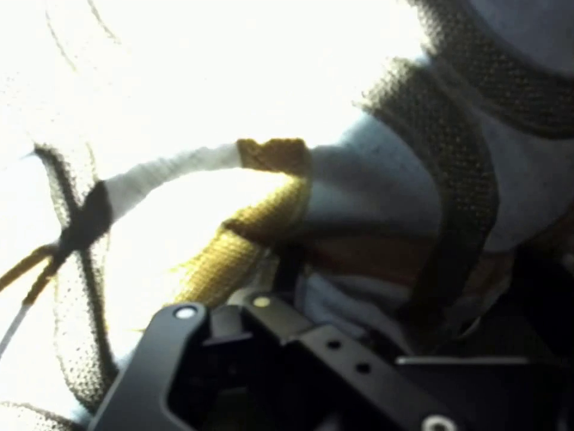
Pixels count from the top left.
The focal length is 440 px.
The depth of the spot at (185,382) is 8.9cm.
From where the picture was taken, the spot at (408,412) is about 6.9cm away.
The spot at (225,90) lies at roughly 14.6cm from the camera.
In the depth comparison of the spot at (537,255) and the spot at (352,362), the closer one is the spot at (352,362).
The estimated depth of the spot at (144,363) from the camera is 9.6cm.
